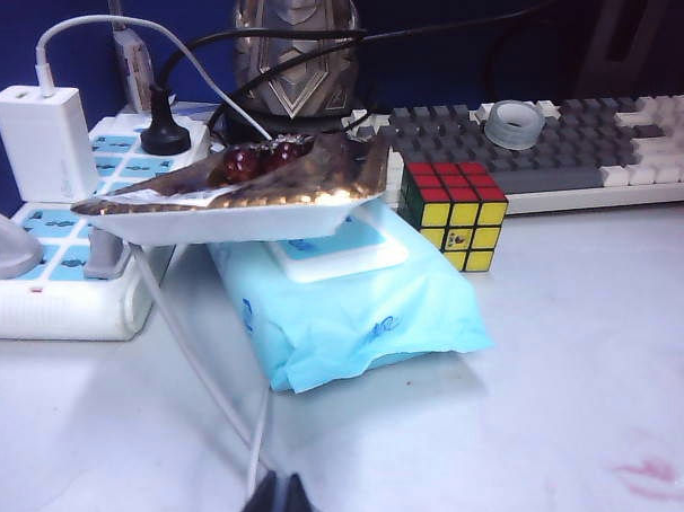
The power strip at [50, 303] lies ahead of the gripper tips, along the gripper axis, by 16.2 centimetres.
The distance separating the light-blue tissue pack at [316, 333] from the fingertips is 14.9 centimetres.
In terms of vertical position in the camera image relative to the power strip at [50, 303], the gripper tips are further down.
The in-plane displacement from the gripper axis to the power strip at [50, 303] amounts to 14.0 centimetres to the left and 6.6 centimetres down.
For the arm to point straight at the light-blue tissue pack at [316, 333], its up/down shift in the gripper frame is 6.5 centimetres down.
